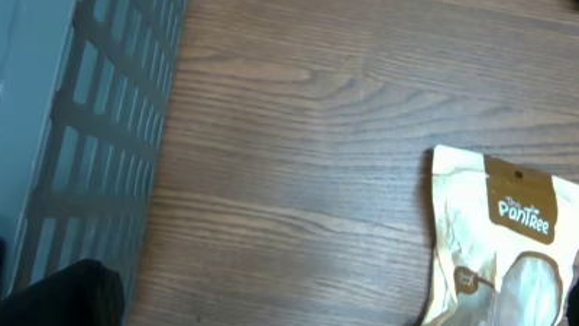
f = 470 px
Prompt: Suppose a robot must pull the grey slatted basket @ [31, 9], not push it, so it lines up with the image centre. Which side of the grey slatted basket @ [31, 9] should the gripper hold, left or right?
Response: Right.

Prompt: Which side of the image is free of the grey slatted basket @ [31, 9], right or left?
Response: Right.

